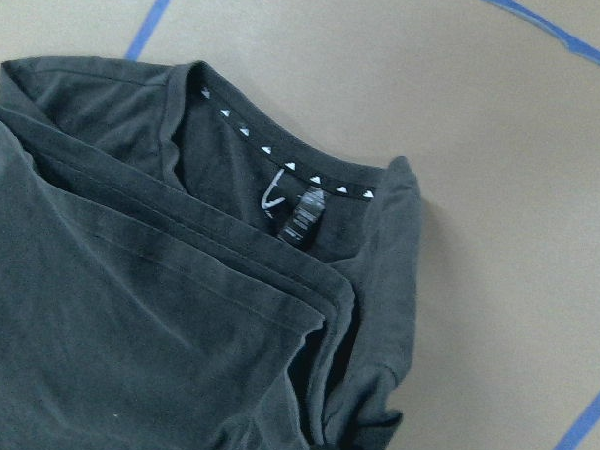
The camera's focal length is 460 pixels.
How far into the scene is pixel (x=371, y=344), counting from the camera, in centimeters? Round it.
20 cm
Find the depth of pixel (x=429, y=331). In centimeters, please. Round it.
31 cm
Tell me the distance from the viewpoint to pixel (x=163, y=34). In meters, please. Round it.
0.33 m
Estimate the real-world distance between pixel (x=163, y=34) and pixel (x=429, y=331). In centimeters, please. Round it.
28 cm
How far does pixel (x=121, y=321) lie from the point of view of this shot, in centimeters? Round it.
31 cm
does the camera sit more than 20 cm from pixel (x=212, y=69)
Yes
